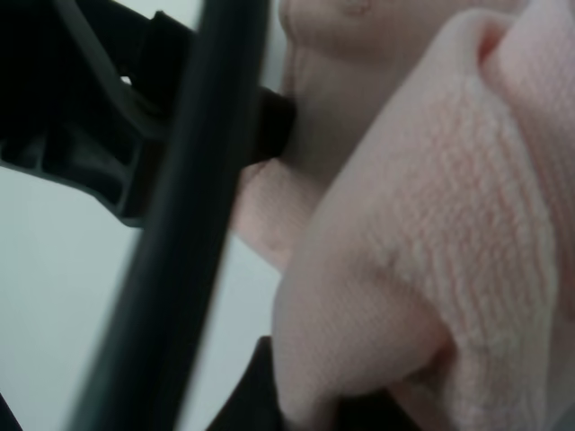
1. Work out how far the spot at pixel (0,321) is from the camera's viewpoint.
38.3 cm.
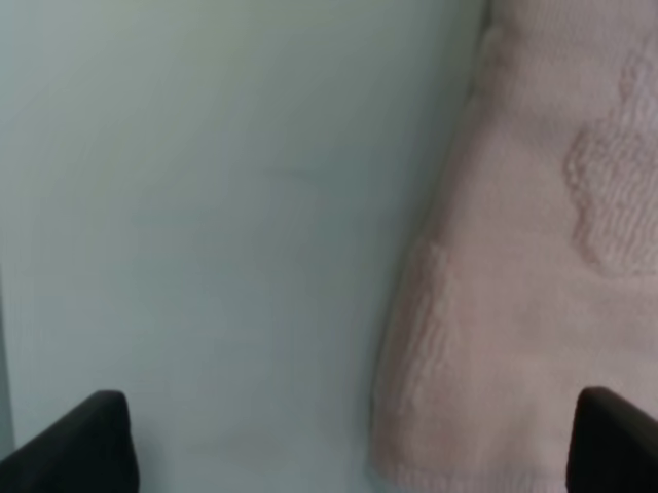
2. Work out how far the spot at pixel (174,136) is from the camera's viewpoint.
12.4 cm.
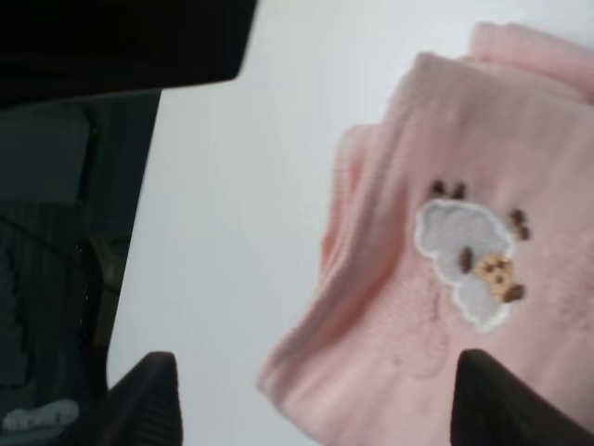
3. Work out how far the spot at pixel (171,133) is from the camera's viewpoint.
39.2 cm.
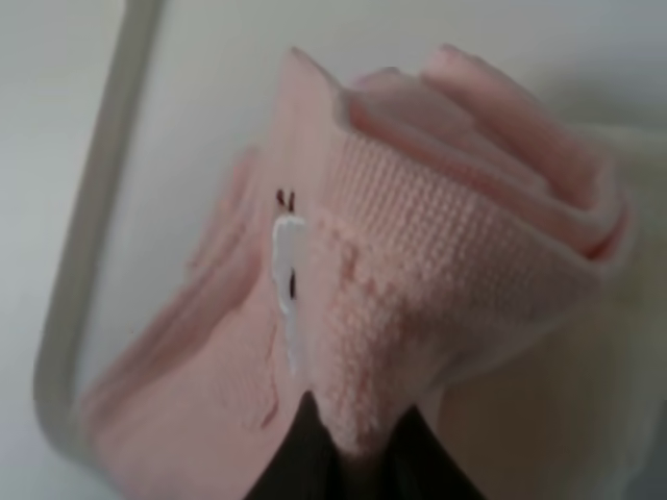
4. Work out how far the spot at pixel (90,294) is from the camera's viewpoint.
29.1 cm.
